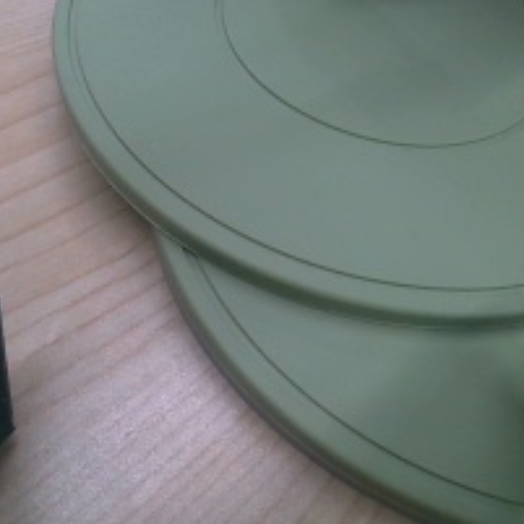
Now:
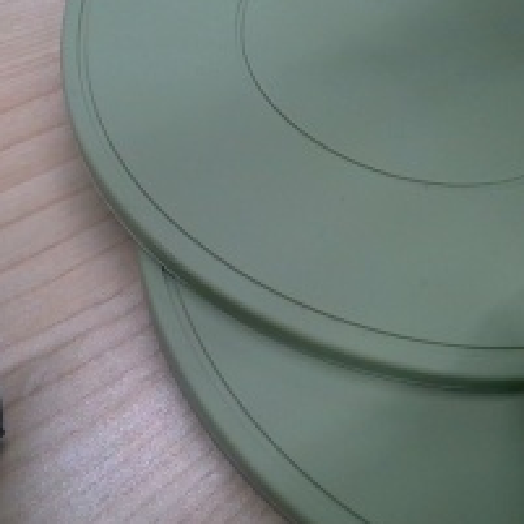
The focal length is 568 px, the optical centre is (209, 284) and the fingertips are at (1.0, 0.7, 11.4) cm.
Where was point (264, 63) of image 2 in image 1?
[245, 43]
